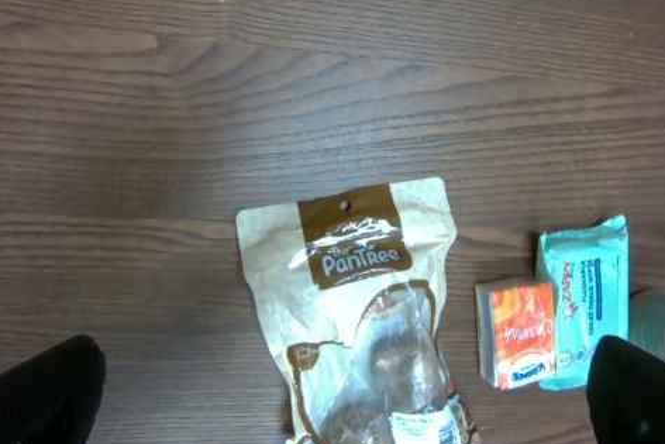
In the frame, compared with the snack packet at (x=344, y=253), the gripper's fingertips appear lower.
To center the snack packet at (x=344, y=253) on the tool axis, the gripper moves 5 mm right and 97 mm down.
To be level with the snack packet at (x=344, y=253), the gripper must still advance 192 mm.
